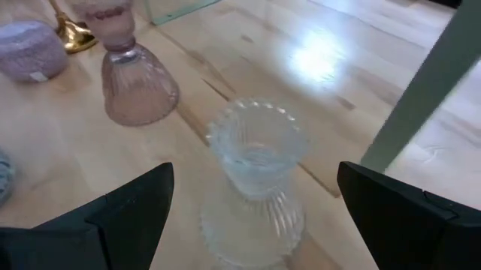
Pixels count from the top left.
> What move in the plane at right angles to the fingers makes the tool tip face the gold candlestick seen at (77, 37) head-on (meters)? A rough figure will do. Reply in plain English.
Shift it 0.20 metres to the left and 0.06 metres up.
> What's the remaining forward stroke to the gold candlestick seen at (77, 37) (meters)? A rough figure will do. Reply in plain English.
0.21 metres from the fingertips.
